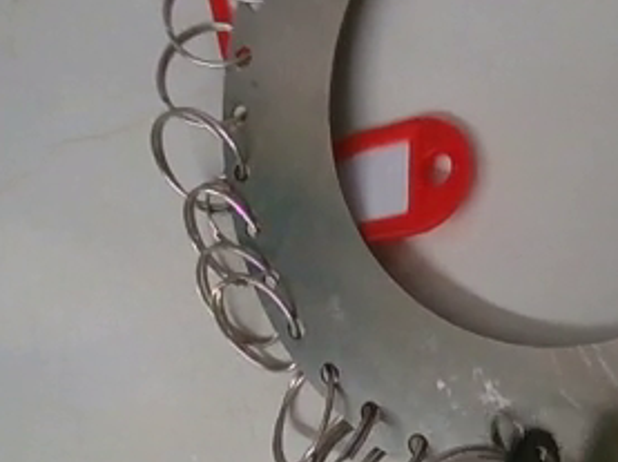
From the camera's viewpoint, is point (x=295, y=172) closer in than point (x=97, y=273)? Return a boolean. True
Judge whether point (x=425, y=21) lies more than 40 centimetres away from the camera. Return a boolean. False
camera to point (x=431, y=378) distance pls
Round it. 15 centimetres
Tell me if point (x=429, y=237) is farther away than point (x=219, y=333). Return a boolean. False
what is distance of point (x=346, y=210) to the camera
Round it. 17 centimetres
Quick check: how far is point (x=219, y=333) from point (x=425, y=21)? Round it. 8 centimetres
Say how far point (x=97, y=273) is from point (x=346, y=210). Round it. 8 centimetres
